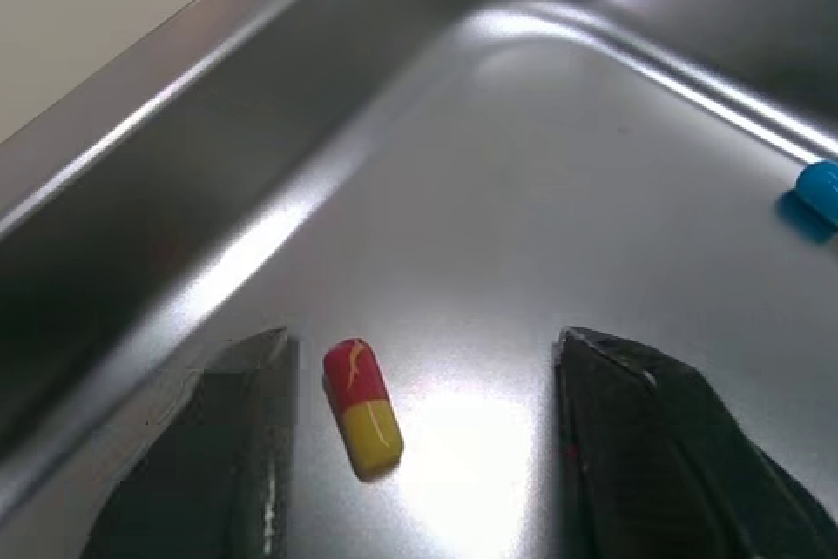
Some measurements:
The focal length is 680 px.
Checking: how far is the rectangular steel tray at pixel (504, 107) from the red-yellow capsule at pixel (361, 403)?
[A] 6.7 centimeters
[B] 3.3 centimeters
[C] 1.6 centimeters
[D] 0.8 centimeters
A
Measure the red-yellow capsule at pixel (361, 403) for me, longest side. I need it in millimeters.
19 millimeters.
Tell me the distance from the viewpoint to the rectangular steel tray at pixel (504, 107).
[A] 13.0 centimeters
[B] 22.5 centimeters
A
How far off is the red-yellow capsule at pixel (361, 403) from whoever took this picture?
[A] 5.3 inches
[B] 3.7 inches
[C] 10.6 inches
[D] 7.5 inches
B
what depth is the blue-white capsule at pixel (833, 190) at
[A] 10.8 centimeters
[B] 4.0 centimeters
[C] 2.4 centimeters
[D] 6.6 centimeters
A
